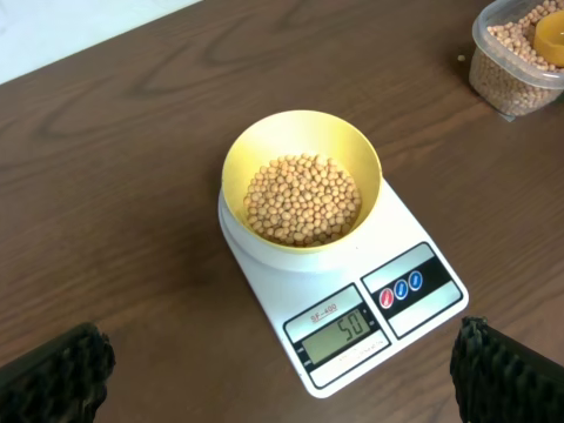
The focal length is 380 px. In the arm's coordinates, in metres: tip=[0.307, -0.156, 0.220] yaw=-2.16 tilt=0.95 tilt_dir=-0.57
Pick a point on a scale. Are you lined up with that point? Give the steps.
Scale: at (256, 264)
Spot straight below the gripper: (287, 395)
Gap right in the picture ~ -0.027 m
Gap up in the picture ~ 0.098 m
Picture right, in the arm's axes = (cos(yaw), sin(yaw)) = (cos(-2.16), sin(-2.16)) = (-0.556, -0.831)
Picture up, in the arm's axes = (-sin(yaw), cos(yaw)) = (0.831, -0.556)
Move = gap right * picture right + gap up * picture up = -0.027 * (-0.556, -0.831) + 0.098 * (0.831, -0.556) = (0.096, -0.032) m
Target = tip + move = (0.307, -0.156) + (0.096, -0.032) = (0.403, -0.188) m
Length of the move = sqrt(0.096**2 + (-0.032)**2) = 0.101 m
Lined up (within 0.02 m)? 0.101 >= 0.02, so no
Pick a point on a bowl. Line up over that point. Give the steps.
Bowl: at (304, 129)
Spot straight below the gripper: (287, 395)
Gap right in the picture ~ 0.014 m
Gap up in the picture ~ 0.198 m
Picture right, in the arm's axes = (cos(yaw), sin(yaw)) = (cos(-2.16), sin(-2.16)) = (-0.556, -0.831)
Picture up, in the arm's axes = (-sin(yaw), cos(yaw)) = (0.831, -0.556)
Move = gap right * picture right + gap up * picture up = 0.014 * (-0.556, -0.831) + 0.198 * (0.831, -0.556) = (0.157, -0.122) m
Target = tip + move = (0.307, -0.156) + (0.157, -0.122) = (0.464, -0.278) m
Length of the move = sqrt(0.157**2 + (-0.122)**2) = 0.199 m
Already lined up (within 0.02 m)? 0.199 >= 0.02, so no
